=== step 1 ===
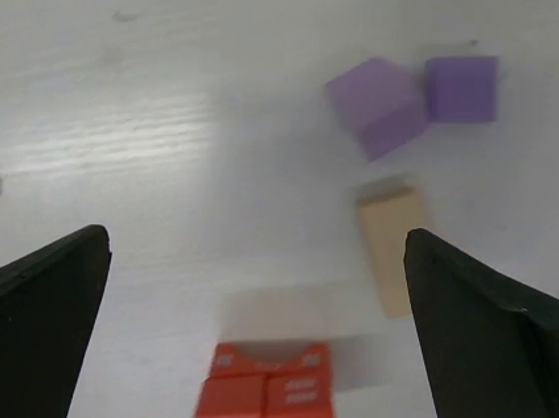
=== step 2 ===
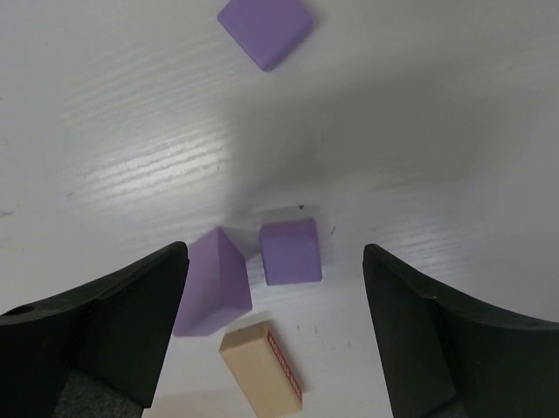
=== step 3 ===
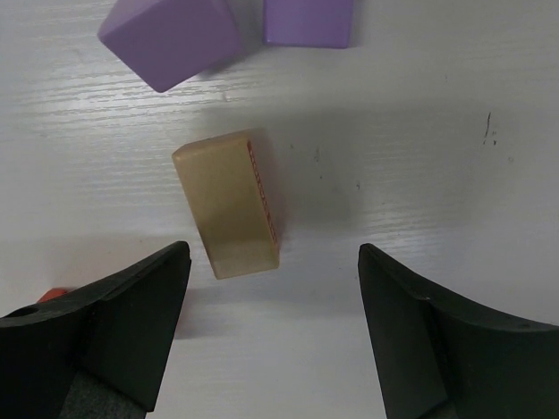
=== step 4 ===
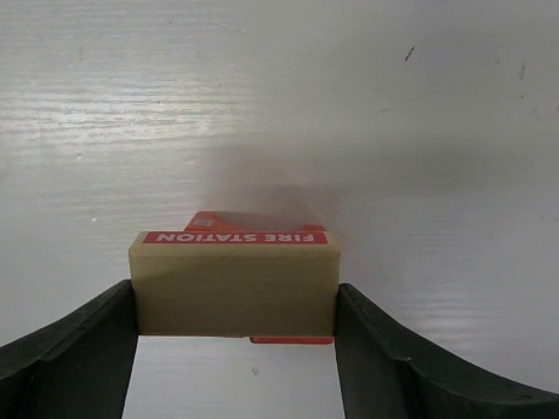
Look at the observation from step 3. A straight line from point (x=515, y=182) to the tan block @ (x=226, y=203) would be 4.9 inches long.
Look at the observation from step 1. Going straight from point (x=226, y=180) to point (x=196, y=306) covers 2.7 inches.
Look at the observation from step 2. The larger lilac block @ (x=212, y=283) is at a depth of 6.3 inches.
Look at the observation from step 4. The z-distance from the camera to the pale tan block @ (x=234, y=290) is 5.4 inches.
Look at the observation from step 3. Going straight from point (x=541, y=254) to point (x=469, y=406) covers 5.2 inches.
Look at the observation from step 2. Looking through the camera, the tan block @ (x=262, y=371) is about 7.8 inches away.
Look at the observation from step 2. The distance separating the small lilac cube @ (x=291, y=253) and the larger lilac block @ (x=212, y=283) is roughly 1.6 inches.
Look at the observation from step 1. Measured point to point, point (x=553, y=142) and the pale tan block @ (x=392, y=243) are 3.7 inches apart.
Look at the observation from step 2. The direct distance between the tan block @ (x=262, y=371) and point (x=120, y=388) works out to 4.7 inches.
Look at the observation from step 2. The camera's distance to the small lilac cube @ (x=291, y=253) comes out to 6.8 inches.
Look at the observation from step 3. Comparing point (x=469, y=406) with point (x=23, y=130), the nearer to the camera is point (x=469, y=406).
